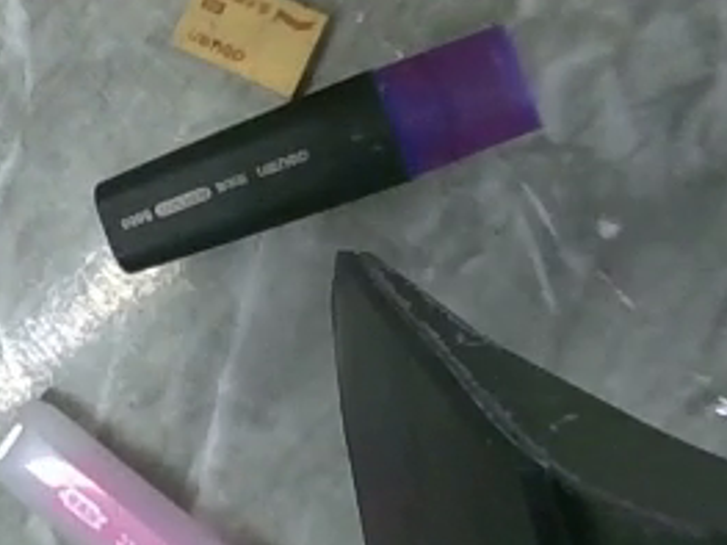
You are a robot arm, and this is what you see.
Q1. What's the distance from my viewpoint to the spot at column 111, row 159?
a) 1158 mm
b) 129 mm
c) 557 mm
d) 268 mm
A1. d

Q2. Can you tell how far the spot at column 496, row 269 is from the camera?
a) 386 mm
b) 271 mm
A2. b

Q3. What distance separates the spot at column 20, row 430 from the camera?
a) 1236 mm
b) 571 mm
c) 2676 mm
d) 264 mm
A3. d

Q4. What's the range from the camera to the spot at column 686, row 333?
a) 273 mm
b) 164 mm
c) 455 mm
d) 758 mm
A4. a

